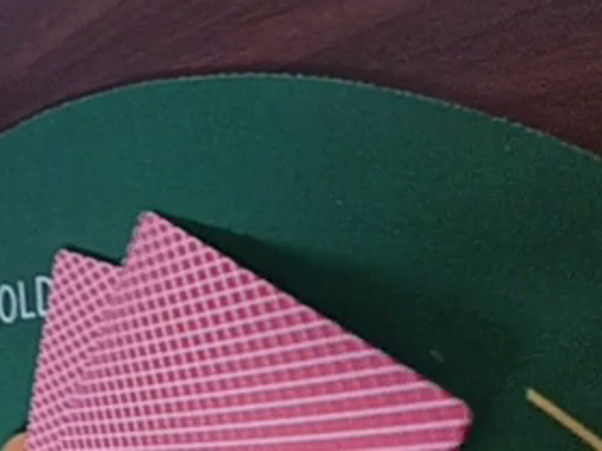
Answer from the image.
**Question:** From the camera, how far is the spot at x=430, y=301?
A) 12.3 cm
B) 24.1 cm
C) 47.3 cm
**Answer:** A

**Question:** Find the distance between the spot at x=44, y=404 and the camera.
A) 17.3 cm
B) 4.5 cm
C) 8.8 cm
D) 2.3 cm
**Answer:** A

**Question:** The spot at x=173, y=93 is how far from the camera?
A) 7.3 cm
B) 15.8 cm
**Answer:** B

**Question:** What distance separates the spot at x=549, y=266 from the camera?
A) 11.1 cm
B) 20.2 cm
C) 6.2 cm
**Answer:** A

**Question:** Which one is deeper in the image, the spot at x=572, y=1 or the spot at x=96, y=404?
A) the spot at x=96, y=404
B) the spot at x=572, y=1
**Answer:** A

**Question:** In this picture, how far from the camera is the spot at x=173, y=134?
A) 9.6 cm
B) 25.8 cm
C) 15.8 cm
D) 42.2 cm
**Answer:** C

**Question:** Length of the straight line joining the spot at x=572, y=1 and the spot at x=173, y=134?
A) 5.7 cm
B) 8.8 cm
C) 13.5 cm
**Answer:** B

